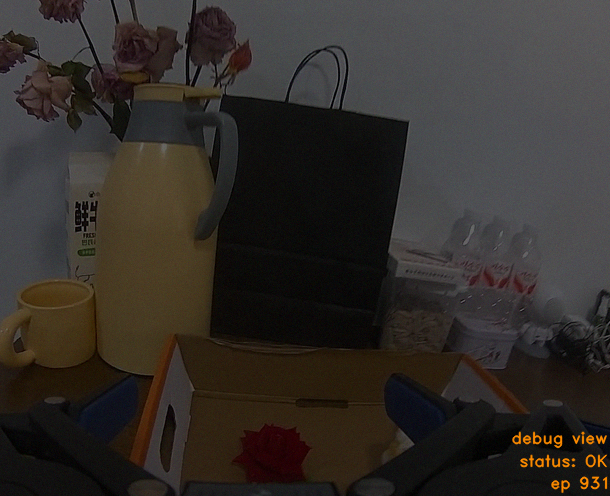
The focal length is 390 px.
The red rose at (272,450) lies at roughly twenty-seven centimetres from the camera.
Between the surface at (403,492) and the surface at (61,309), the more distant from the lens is the surface at (61,309).
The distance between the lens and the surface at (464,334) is fifty-four centimetres.
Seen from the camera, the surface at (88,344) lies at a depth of thirty-eight centimetres.
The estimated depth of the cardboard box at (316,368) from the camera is thirty-nine centimetres.
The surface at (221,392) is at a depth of thirty-eight centimetres.
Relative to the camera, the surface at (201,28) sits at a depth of thirty-eight centimetres.
